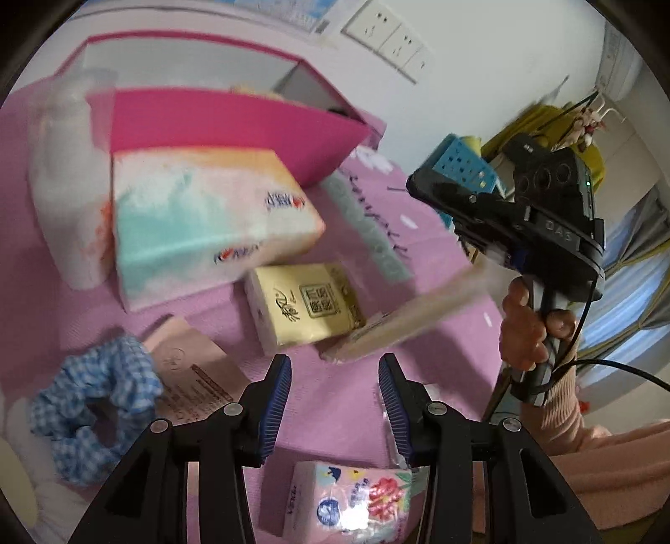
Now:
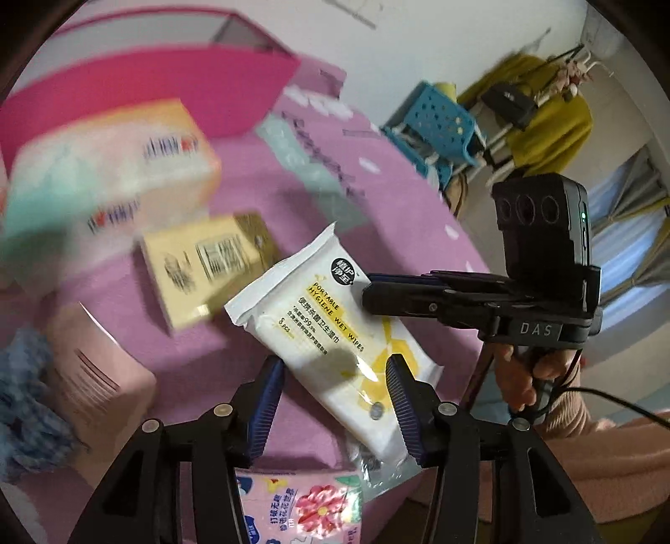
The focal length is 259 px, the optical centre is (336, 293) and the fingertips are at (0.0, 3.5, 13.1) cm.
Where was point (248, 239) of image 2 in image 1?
[337, 288]
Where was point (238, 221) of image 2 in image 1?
[329, 272]
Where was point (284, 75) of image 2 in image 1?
[355, 139]
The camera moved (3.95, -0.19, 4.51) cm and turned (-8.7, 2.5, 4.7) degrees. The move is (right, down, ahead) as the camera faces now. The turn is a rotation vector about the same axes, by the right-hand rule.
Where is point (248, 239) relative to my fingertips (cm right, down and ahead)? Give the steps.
Same point in image 1: (337, 288)
Lens distortion: small
Without the rotation = (337, 288) rotated by (8.7, -2.5, -4.7) degrees = (324, 249)
Disparity in x = 324 − 248 = 76 px
Pixels from centre = 324 − 336 = -12 px
Depth = (focal length × move right − pixels from centre × move ahead) / disparity = (259 × 3.95 − (-12) × 4.51) / 76 = (1023.05 − (-54.12)) / 76 = 1077.17 / 76 = 14.2 cm
Right of the camera ≈ -5.1 cm
Down from the camera ≈ -3.2 cm
From the fingertips = (right, down, depth) − fingertips = (-5.1, -3.2, 14.2) − (0.0, 3.5, 13.1) = (-5.1, -6.7, 1.1) cm
Between the fingers? no
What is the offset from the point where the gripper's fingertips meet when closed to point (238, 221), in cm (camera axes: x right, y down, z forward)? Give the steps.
Same point in image 1: (329, 272)
Lens distortion: too large to triangulate
Depth ≈ 13.9 cm
Right of the camera ≈ -5.7 cm
Down from the camera ≈ -4.3 cm
From the fingertips = (right, down, depth) − fingertips = (-5.7, -4.3, 13.9) − (0.0, 3.5, 13.1) = (-5.7, -7.8, 0.8) cm
Between the fingers? no
